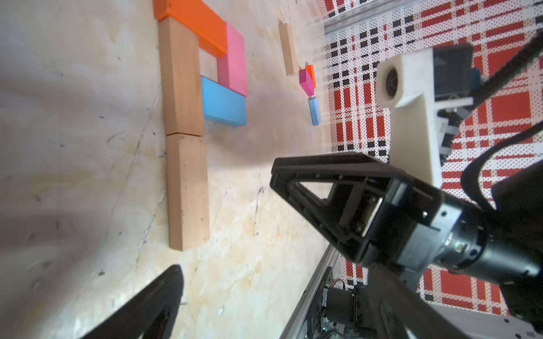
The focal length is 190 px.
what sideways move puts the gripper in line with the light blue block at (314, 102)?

right 9.6 cm

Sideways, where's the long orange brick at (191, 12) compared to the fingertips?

left 6.3 cm

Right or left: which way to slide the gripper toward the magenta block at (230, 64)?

left

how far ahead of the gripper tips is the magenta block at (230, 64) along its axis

about 14.3 cm

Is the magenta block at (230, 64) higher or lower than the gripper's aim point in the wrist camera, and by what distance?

up 8.8 cm

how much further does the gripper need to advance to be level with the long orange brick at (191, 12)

about 11.5 cm

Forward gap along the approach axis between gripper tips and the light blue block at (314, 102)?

about 41.3 cm

